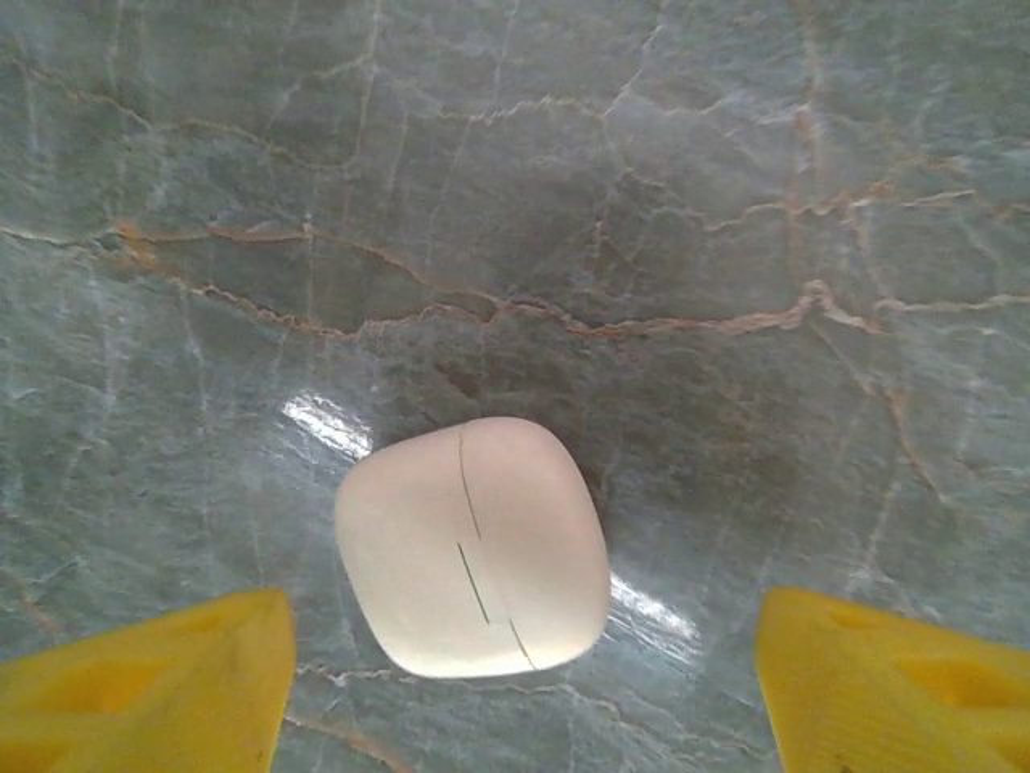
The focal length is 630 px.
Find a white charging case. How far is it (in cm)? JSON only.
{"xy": [472, 548], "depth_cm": 10.1}
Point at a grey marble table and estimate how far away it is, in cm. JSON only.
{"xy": [644, 194], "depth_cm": 10.5}
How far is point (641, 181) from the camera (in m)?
0.105
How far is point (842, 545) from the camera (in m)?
0.116
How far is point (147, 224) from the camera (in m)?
0.117
